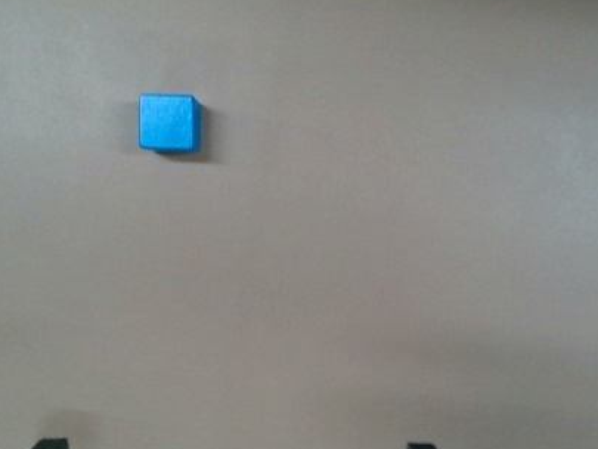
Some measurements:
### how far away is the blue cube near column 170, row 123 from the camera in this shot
About 20.4 in from the camera.

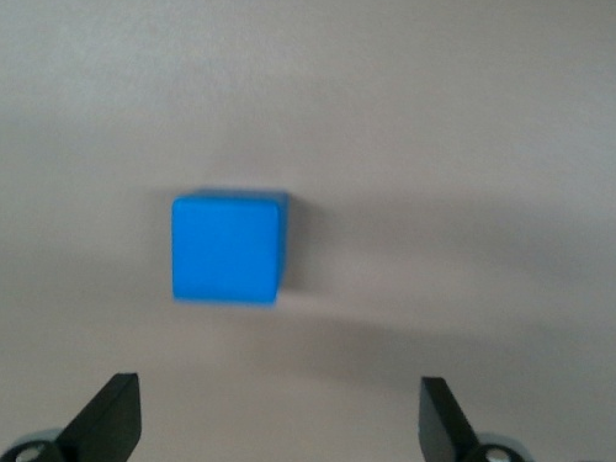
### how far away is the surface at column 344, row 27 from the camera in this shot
About 9.7 in from the camera.

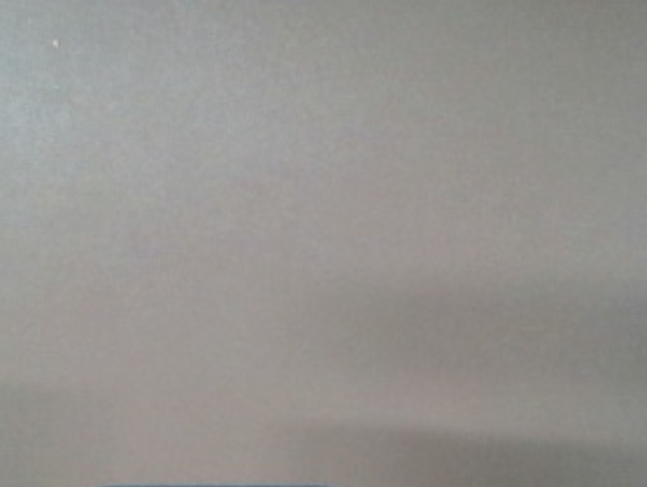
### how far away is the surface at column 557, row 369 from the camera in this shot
About 12.4 in from the camera.

